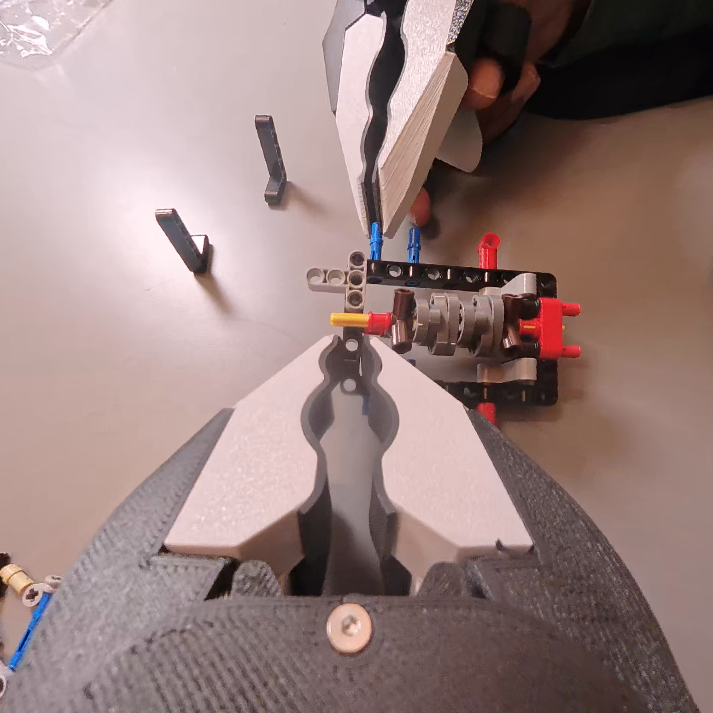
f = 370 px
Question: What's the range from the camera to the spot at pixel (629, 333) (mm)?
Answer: Estimated at 179 mm.

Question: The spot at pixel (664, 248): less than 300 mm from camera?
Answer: Yep.

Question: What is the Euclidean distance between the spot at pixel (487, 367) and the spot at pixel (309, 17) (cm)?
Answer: I get 34.1 cm.

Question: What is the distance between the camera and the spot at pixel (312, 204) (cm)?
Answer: The depth is 22.5 cm.

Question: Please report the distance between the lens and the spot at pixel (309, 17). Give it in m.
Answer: It's roughly 0.319 m from the lens.

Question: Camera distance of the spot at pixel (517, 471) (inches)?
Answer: About 3.1 in from the camera.

